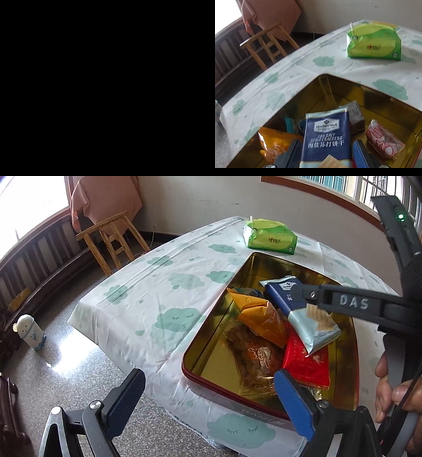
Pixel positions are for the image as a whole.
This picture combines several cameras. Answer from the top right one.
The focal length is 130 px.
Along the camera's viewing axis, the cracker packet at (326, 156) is 0.114 m out.
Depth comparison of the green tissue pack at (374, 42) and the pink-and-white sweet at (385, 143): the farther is the green tissue pack.
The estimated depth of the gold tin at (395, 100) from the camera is 0.141 m.
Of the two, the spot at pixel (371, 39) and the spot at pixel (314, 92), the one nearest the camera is the spot at pixel (314, 92).
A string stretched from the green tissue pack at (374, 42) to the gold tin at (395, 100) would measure 0.186 m.
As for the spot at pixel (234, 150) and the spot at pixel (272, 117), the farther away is the spot at pixel (234, 150).
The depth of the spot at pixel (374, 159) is 0.071 m.
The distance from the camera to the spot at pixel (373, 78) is 0.250 m.
